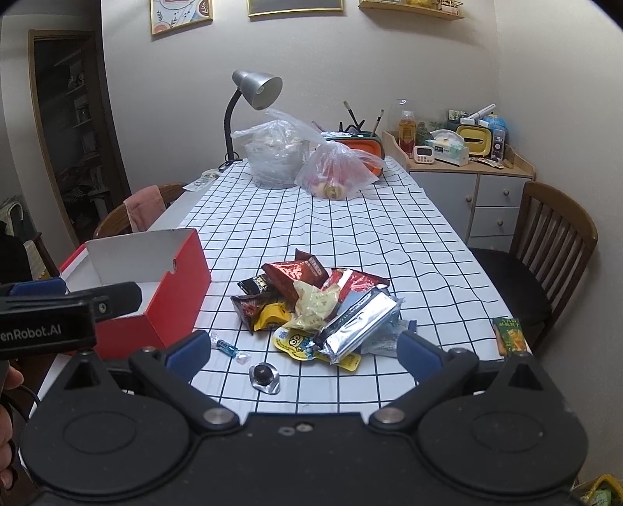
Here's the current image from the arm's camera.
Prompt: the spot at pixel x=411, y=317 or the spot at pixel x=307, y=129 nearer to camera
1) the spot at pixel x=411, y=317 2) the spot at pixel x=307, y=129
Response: 1

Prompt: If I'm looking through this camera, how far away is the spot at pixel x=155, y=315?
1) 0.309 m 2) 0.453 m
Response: 1

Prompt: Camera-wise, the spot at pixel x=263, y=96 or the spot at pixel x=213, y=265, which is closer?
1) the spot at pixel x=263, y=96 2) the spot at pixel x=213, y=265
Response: 2

